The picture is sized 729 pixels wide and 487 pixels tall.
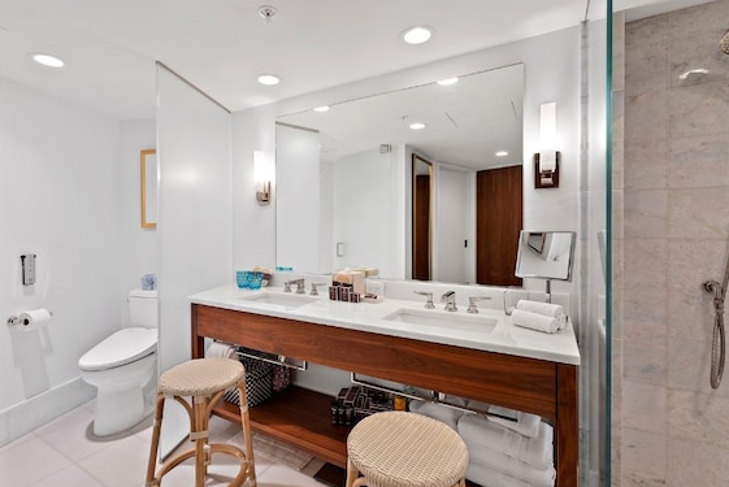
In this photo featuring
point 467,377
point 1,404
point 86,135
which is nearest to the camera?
point 467,377

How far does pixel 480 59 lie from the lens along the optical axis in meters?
1.73

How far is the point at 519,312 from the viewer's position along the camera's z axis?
56.9 inches

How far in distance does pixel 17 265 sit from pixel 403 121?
254 cm

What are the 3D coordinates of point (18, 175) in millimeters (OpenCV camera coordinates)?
(-2153, -422, 1985)

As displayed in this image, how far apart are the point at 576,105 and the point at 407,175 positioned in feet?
2.76

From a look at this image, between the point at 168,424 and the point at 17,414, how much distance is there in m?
1.01

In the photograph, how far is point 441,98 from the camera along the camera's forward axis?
185 cm

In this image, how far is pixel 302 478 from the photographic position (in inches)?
66.1

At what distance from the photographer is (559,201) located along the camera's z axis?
5.27 feet

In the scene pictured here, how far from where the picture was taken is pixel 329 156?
2216 mm

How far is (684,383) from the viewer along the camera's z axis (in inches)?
55.0

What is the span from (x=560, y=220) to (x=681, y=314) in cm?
56

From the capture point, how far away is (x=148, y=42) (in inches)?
62.4

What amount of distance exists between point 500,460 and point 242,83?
2352 millimetres

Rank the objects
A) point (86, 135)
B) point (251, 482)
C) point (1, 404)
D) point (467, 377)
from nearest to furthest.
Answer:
point (467, 377) < point (251, 482) < point (1, 404) < point (86, 135)

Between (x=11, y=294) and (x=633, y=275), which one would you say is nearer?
(x=633, y=275)

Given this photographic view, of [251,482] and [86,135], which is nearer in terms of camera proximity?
[251,482]

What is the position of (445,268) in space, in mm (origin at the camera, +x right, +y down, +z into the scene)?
(439, 134, 1883)

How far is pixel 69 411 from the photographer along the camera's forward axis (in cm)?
226

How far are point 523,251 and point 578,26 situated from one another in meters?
1.02

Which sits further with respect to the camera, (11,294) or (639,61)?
(11,294)

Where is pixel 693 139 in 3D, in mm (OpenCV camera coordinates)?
(1268, -404, 1364)
